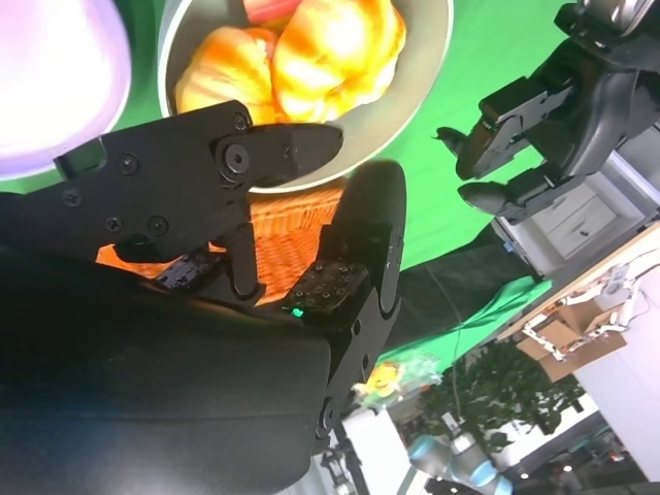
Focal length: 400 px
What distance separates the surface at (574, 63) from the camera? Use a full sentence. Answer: From the viewpoint of this photo, the surface at (574, 63) is 243 millimetres away.
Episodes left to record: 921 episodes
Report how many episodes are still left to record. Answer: 921 episodes
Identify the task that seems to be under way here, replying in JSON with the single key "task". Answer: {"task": "picking up or placing items in a bowl with a robot gripper"}
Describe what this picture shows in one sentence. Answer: A black robot gripper reaches over a pale bowl holding orange and yellow items on a green surface, with a second black gripper to the right and a cluttered room beyond.
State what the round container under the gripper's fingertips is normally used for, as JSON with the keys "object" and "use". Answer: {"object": "bowl", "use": "holding food or other small items"}
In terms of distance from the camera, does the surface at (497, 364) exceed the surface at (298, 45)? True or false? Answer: True.
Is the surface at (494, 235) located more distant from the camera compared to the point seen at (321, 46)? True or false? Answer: True.
